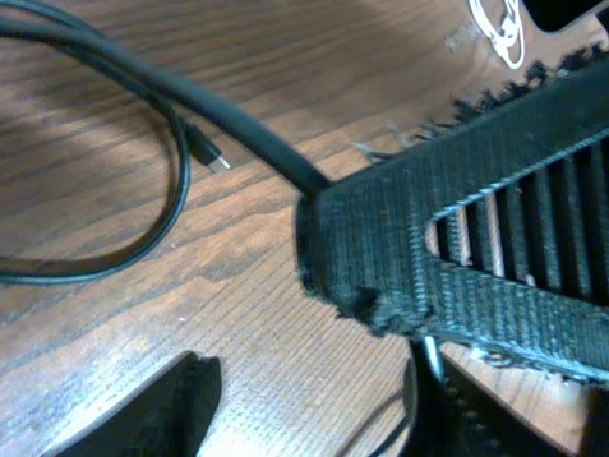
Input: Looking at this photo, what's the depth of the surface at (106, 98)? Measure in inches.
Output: 6.7 inches.
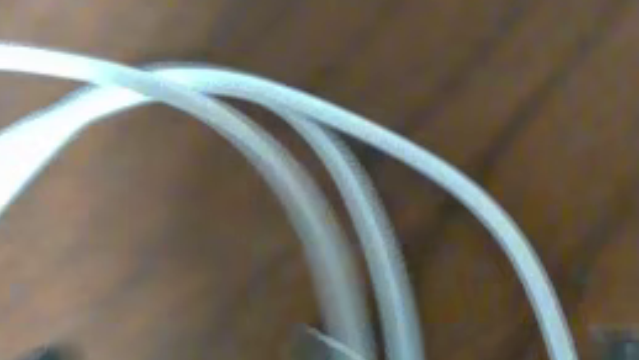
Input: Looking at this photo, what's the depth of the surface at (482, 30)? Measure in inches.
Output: 4.5 inches.
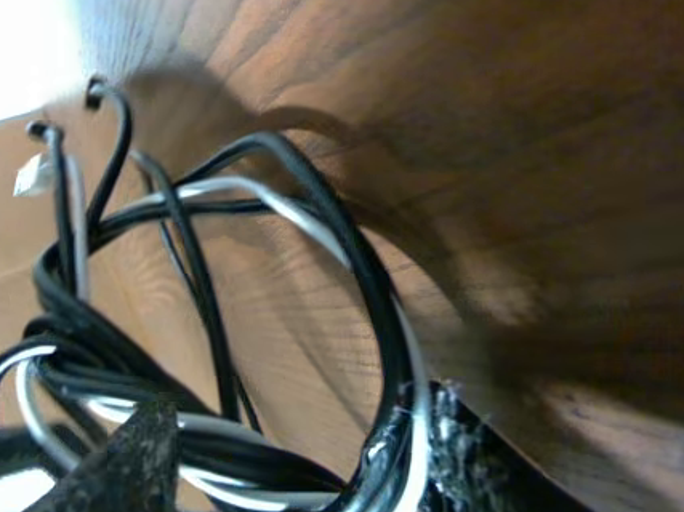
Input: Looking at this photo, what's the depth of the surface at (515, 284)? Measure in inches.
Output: 3.1 inches.
